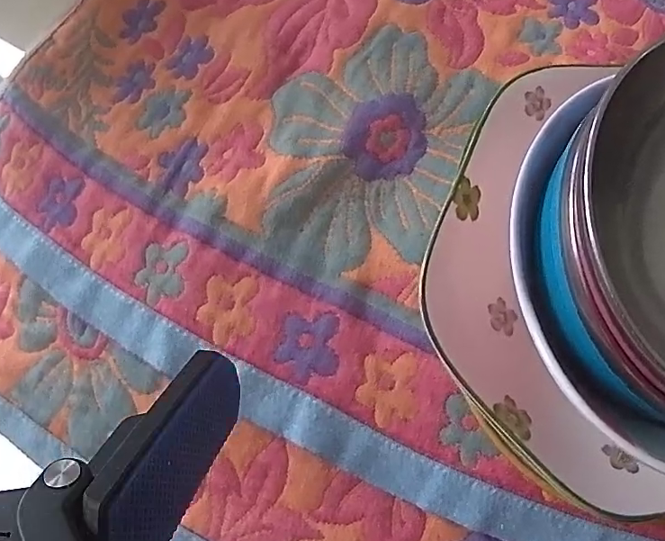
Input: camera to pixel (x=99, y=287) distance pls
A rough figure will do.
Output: 23 cm.
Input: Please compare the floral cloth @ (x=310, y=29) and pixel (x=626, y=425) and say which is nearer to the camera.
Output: Pixel (x=626, y=425).
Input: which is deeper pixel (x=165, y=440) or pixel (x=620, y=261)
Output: Pixel (x=620, y=261).
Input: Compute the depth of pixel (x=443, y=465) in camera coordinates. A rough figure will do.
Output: 19 cm.
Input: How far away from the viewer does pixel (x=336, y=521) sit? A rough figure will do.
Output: 20 cm.
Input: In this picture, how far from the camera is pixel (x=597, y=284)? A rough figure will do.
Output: 11 cm.
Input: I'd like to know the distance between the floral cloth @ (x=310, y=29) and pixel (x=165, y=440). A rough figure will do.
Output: 22 cm.
